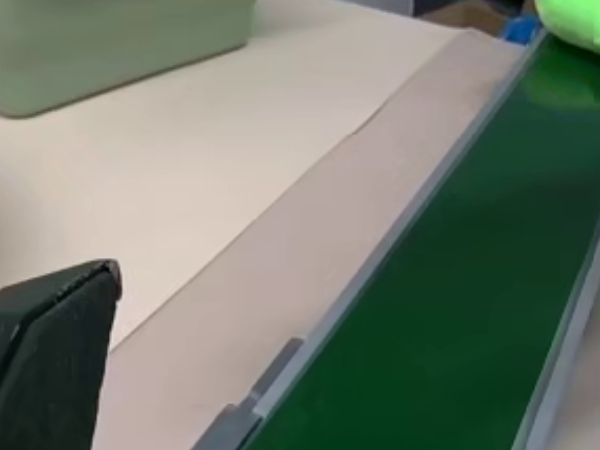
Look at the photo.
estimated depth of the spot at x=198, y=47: 26 in
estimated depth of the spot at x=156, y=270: 18 in
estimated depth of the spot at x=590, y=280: 14 in
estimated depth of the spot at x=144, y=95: 25 in
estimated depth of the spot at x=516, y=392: 12 in
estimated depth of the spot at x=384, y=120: 24 in
